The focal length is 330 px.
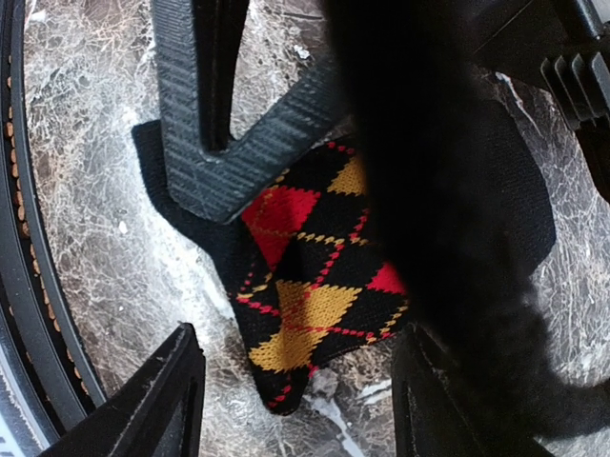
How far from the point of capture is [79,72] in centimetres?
12.1

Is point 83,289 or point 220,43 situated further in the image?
point 83,289

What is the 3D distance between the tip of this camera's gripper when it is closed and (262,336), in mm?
33

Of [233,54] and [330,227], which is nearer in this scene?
[233,54]

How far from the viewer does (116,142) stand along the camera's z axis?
0.400 ft

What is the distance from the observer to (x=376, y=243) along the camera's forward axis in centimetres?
11.8

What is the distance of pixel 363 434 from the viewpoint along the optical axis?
0.125 m

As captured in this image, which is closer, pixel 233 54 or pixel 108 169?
pixel 233 54

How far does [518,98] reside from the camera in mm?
130

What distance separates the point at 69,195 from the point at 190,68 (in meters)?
0.107

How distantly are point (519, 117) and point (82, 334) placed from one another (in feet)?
0.760

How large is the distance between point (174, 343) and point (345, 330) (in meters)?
0.067

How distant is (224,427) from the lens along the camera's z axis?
0.122 metres

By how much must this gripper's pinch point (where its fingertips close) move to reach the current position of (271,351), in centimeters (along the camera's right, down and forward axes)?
(-1.0, 1.4, 3.0)

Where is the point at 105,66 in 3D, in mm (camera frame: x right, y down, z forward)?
(-89, -76, 122)

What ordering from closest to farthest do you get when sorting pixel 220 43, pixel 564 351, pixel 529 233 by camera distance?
pixel 220 43, pixel 529 233, pixel 564 351

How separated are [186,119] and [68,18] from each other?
15.2 cm

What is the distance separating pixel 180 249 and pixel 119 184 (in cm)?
3.9

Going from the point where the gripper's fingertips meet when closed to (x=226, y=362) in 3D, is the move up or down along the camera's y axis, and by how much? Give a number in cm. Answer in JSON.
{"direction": "down", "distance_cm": 2.4}

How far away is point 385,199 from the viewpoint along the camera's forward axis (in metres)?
0.120

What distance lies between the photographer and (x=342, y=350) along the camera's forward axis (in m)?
0.117

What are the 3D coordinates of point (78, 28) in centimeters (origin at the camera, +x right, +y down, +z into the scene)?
(-11.3, -10.5, 12.1)

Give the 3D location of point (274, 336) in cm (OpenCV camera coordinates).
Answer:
(-0.7, 3.8, 11.1)

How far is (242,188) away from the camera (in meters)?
0.063

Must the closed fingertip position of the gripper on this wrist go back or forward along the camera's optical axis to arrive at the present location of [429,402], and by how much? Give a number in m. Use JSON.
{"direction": "back", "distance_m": 0.024}

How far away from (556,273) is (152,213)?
193mm

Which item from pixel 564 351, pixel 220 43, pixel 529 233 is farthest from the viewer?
pixel 564 351
